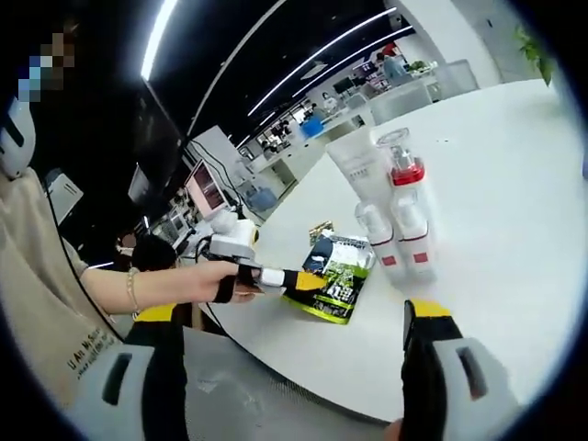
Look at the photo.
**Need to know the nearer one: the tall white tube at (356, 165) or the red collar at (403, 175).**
The red collar.

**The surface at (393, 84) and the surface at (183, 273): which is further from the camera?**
The surface at (393, 84).

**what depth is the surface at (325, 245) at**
13.5 inches.

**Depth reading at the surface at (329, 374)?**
6.7 inches.

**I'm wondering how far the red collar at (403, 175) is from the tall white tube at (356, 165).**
2.1 inches.

